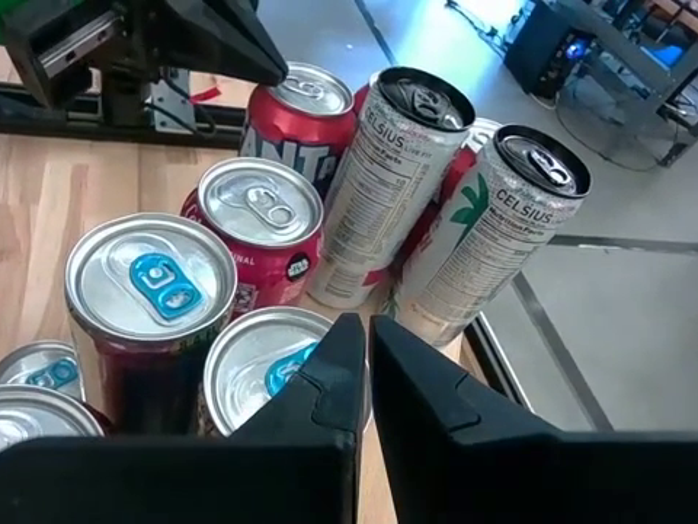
Distance from camera to the blue-tabbed can located at (268, 370): does it exceed 0.077 meters? (Y/N)
Y
Find the depth of pixel (492, 72).
3.320 meters
I'm wondering how far the blue-tabbed can located at (268, 370) is from pixel (2, 312).
0.376 meters
